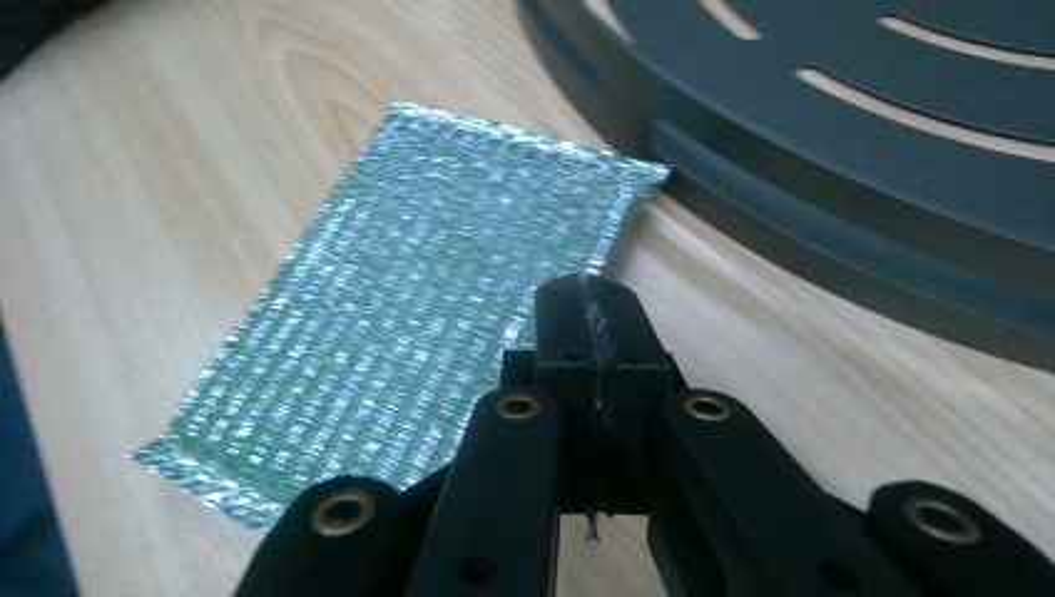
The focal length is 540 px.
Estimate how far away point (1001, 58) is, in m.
0.18
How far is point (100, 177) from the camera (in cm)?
19.4
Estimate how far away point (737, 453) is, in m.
0.06
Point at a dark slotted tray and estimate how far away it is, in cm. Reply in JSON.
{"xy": [847, 118], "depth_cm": 17.2}
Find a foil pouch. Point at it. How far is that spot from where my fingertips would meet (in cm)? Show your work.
Where the fingertips would meet: pixel (569, 329), depth ≈ 11.2 cm
Foil pouch: pixel (478, 207), depth ≈ 16.6 cm
Forward = object depth - fingertip depth = 16.6 - 11.2 = 5.4 cm
Right of the fingertips ≈ -2.3 cm
Down from the fingertips ≈ -3.4 cm
Total distance = sqrt(forward^2 + right^2 + down^2) = sqrt(5.4^2 + (-2.3)^2 + (-3.4)^2) = 6.8 cm
